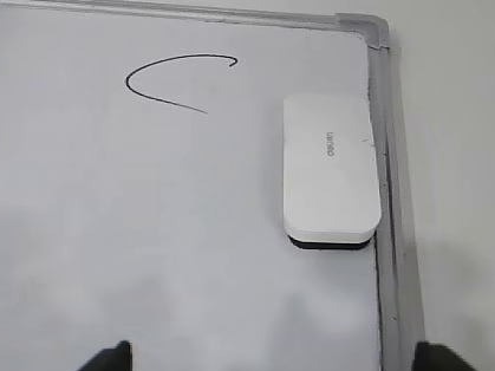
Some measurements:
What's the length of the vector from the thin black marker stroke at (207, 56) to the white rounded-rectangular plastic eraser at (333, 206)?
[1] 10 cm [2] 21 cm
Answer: 2
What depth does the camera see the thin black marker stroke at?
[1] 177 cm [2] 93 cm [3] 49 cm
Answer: 3
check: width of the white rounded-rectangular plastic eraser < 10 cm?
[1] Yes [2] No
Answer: 1
